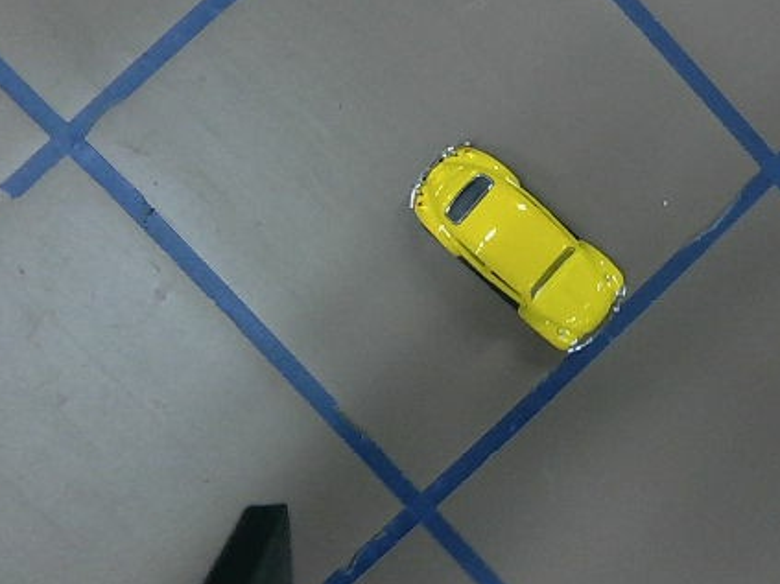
(1) Which way to the yellow beetle car from the tool tip, left or right? Reply in plain English.
Solution: Right!
(2) What is the remaining forward travel for the fingers to reach the yellow beetle car? Reply in plain English.
Solution: Roughly 228mm ahead of the tips.
